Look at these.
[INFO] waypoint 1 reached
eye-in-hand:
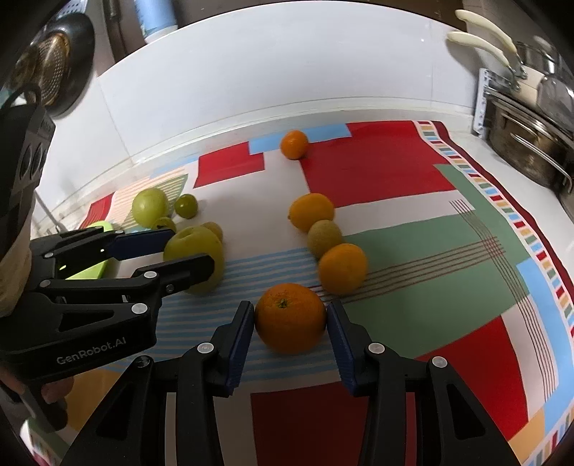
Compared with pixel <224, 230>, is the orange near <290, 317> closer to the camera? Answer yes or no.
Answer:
Yes.
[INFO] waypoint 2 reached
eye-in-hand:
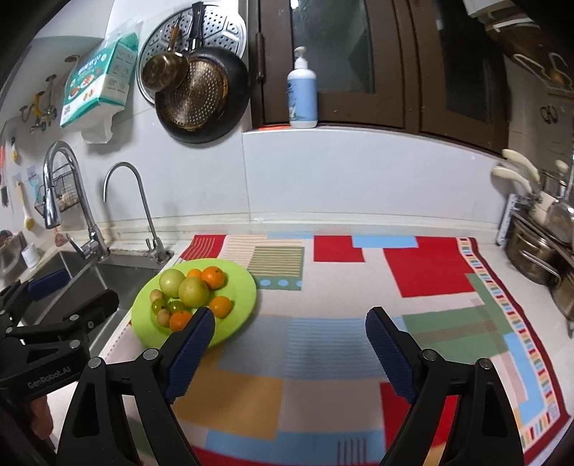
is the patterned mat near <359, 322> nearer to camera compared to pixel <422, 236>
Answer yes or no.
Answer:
Yes.
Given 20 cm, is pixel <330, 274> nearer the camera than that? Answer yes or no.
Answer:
No.
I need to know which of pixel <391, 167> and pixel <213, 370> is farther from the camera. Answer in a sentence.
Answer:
Pixel <391, 167> is the farther one.
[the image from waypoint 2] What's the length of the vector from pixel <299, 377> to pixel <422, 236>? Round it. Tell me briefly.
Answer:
About 43 cm, straight-line.
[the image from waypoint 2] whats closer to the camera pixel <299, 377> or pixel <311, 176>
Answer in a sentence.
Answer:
That's pixel <299, 377>.
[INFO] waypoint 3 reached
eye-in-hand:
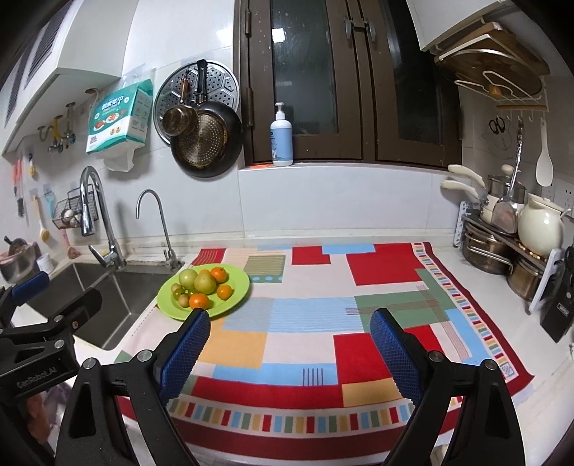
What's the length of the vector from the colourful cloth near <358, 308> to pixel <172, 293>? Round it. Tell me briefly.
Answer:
41 cm
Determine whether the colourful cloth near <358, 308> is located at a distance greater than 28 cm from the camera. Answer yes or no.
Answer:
Yes.
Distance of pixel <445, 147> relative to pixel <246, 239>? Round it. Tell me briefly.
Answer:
Approximately 76 cm.
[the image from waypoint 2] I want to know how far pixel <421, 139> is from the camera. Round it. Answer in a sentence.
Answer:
Its depth is about 39 cm.
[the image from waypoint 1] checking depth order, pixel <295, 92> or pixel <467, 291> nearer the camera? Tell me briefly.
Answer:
Should be pixel <467, 291>.
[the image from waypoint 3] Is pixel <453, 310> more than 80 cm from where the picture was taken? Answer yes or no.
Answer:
No.
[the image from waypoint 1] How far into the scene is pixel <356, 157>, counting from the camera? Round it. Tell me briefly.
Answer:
Approximately 27 cm.
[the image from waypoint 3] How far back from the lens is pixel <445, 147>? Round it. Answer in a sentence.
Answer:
Its depth is about 58 cm.
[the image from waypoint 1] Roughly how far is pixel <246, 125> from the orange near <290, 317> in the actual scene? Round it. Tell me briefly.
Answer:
Looks like 32 cm.
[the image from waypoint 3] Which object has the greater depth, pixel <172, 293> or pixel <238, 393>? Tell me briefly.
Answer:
Probably pixel <172, 293>.
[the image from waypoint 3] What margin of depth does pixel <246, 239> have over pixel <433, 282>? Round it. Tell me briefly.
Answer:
by 21 cm
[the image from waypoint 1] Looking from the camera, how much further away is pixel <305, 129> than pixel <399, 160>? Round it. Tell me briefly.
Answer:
7 cm.
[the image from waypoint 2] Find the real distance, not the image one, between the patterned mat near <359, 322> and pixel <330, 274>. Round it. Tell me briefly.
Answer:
Roughly 12 cm in a straight line.
